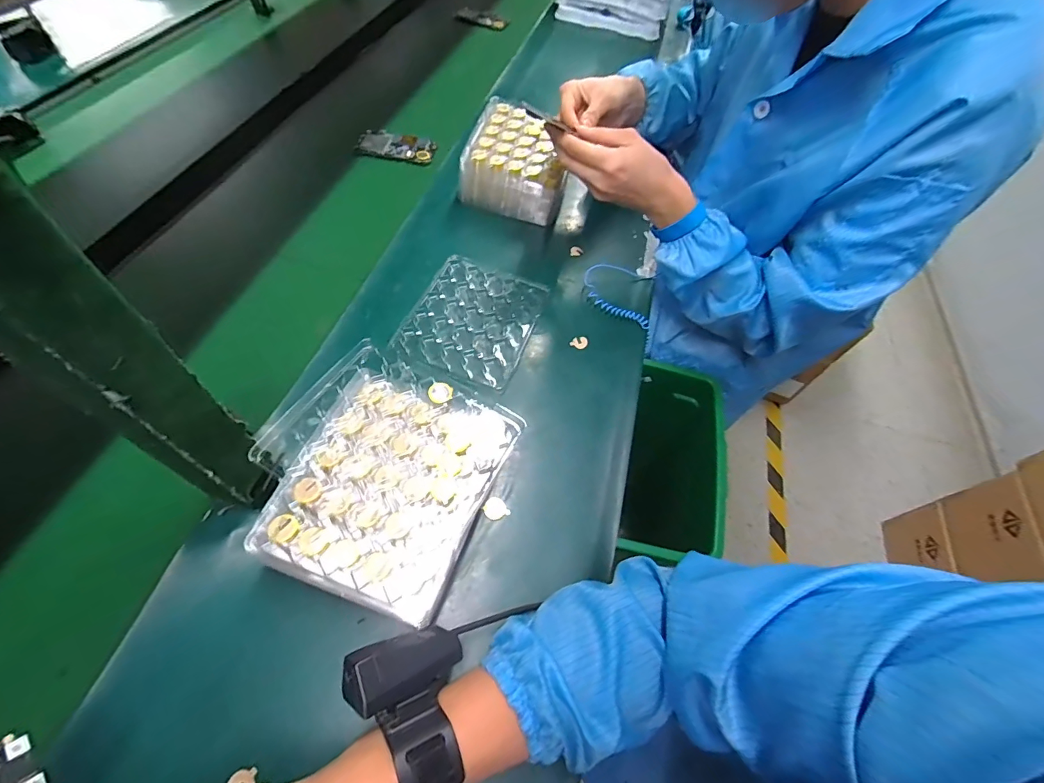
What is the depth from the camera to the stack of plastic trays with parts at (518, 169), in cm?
66.4
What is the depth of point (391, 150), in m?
0.73
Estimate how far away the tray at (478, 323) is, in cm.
53.9
